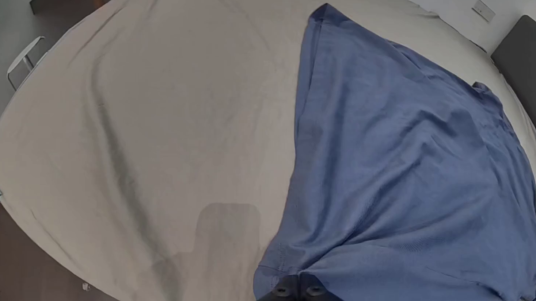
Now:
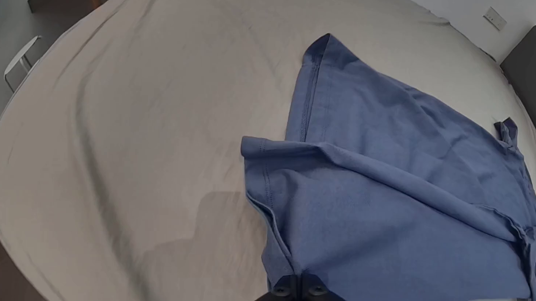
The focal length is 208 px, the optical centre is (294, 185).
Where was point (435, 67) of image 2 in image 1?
[421, 53]
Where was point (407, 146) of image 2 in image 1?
[393, 113]
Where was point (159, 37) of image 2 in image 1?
[164, 30]
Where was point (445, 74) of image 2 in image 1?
[431, 59]
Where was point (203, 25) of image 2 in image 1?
[204, 19]
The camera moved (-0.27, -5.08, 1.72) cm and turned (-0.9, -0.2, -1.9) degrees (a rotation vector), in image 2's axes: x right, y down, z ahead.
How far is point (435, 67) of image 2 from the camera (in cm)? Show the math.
Match in image 1: (421, 53)
Lens distortion: too large to triangulate
Depth ≈ 38.0 cm
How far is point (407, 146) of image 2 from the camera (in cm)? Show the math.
Match in image 1: (393, 113)
Lens distortion: too large to triangulate
Depth ≈ 24.2 cm
